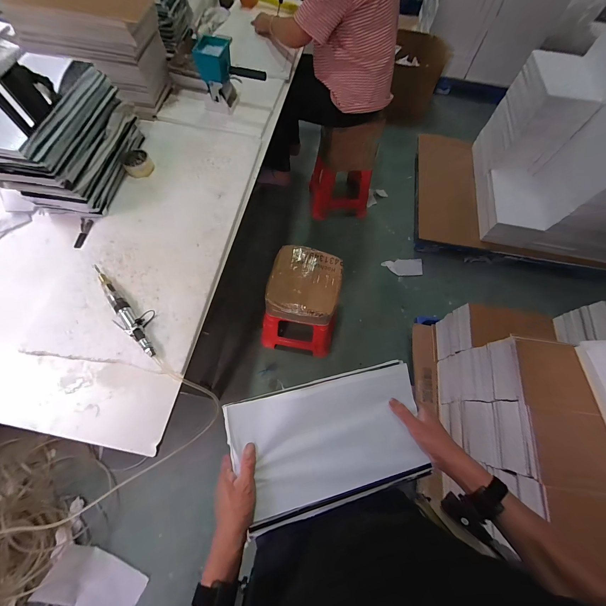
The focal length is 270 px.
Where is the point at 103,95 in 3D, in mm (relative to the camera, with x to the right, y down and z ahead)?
(-569, -591, 781)

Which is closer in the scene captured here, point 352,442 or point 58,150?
point 352,442

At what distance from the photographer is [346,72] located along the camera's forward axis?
1.209 metres

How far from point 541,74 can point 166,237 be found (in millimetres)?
2128

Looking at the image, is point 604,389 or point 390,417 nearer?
point 390,417

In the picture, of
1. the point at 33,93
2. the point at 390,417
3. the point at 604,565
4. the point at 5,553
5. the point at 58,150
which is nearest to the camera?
the point at 390,417

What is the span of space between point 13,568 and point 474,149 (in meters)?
3.693

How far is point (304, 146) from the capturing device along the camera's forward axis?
2029 millimetres

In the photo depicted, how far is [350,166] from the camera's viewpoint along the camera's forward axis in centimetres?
172.0

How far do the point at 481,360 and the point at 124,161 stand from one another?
1468 mm

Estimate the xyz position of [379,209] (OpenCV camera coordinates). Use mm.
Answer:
(584, -715, 2108)

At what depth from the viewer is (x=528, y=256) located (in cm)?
169.9

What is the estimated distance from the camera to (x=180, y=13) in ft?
3.672

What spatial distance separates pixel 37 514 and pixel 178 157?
1.600 m

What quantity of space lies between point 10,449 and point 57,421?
103.3 cm

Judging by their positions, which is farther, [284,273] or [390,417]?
[284,273]

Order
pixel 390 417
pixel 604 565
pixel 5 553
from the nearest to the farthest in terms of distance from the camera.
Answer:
pixel 390 417, pixel 604 565, pixel 5 553

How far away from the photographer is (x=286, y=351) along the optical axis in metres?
1.556

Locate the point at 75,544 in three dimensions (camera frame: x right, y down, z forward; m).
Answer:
(-0.968, 1.030, 1.167)

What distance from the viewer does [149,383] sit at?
65.0 cm

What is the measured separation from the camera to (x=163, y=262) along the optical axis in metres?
0.778

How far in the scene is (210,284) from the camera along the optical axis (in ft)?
2.455

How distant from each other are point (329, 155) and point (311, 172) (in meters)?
0.437
